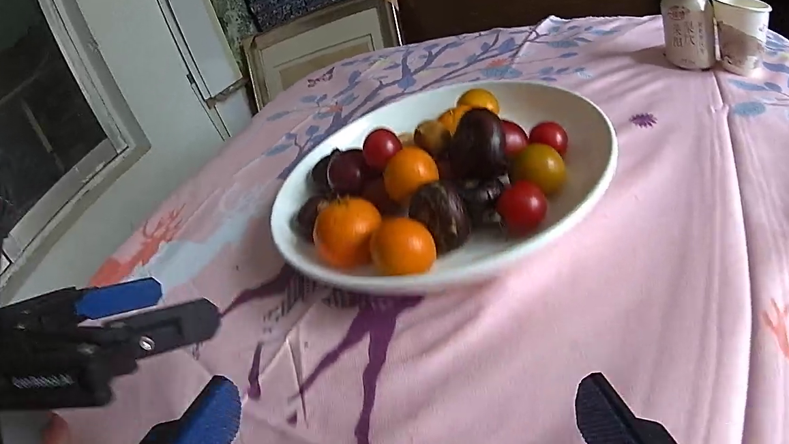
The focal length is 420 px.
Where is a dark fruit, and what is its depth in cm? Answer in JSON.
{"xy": [438, 206], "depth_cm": 23.5}
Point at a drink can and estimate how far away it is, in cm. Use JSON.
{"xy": [685, 9], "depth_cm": 31.8}
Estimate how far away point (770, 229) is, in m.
0.184
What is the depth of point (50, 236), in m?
0.926
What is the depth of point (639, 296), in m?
0.195
